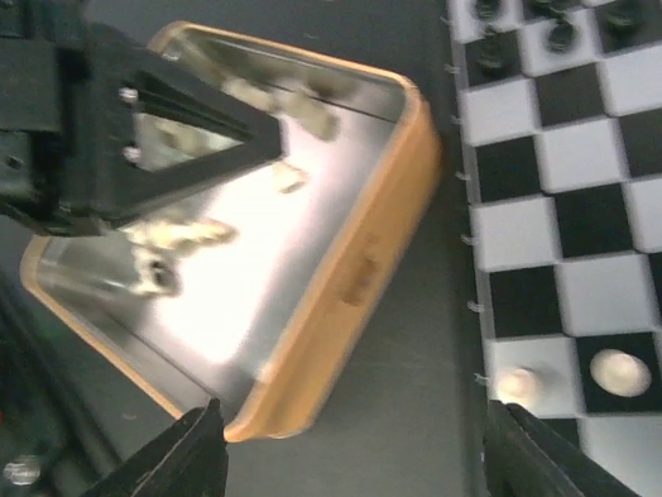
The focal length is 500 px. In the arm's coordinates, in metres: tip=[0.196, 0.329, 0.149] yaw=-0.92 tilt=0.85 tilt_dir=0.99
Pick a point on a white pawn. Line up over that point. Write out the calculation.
White pawn: pixel (619, 372)
Spot straight below the gripper: (461, 430)
Error right in the image ~ 0.061 m
Error up in the image ~ 0.021 m
Image right, in the arm's axes = (cos(yaw), sin(yaw)) = (cos(-0.92), sin(-0.92)) = (0.606, -0.796)
Image up, in the arm's axes = (-sin(yaw), cos(yaw)) = (0.796, 0.606)
Move = error right * image right + error up * image up = 0.061 * (0.606, -0.796) + 0.021 * (0.796, 0.606) = (0.054, -0.036) m
Target = tip + move = (0.196, 0.329) + (0.054, -0.036) = (0.250, 0.293) m
Length of the move = sqrt(0.054**2 + (-0.036)**2) = 0.065 m
Lined up to begin with (within 0.02 m)? 0.065 >= 0.02, so no
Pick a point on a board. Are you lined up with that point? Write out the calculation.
Board: pixel (603, 156)
Spot straight below the gripper: (461, 430)
Error right in the image ~ 0.071 m
Error up in the image ~ 0.114 m
Image right, in the arm's axes = (cos(yaw), sin(yaw)) = (cos(-0.92), sin(-0.92)) = (0.606, -0.796)
Image up, in the arm's axes = (-sin(yaw), cos(yaw)) = (0.796, 0.606)
Move = error right * image right + error up * image up = 0.071 * (0.606, -0.796) + 0.114 * (0.796, 0.606) = (0.134, 0.013) m
Target = tip + move = (0.196, 0.329) + (0.134, 0.013) = (0.330, 0.342) m
Length of the move = sqrt(0.134**2 + 0.013**2) = 0.135 m
Lined up (within 0.02 m)? 0.135 >= 0.02, so no
